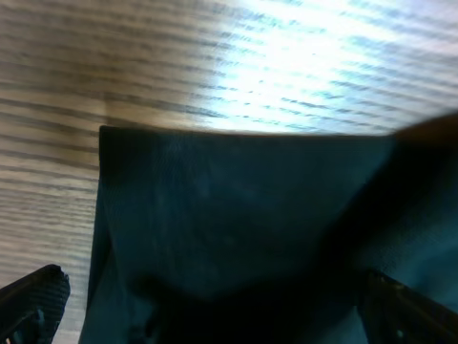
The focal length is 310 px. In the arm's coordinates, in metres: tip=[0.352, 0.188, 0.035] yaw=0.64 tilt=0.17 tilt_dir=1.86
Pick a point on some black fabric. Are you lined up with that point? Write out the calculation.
Black fabric: pixel (247, 221)
Spot straight below the gripper: (206, 222)
Gap right in the image ≈ 0.019 m
Gap up in the image ≈ 0.000 m
Image right, in the arm's axes = (cos(yaw), sin(yaw)) = (cos(0.64), sin(0.64)) = (0.802, 0.597)
Image up, in the arm's axes = (-sin(yaw), cos(yaw)) = (-0.597, 0.802)
Move = gap right * image right + gap up * image up = 0.019 * (0.802, 0.597) + 0.000 * (-0.597, 0.802) = (0.015, 0.011) m
Goal = tip + move = (0.352, 0.188) + (0.015, 0.011) = (0.367, 0.199) m
Distance to move = sqrt(0.015^2 + 0.011^2) = 0.019 m
Lined up (within 0.02 m)? 0.019 < 0.02, so yes
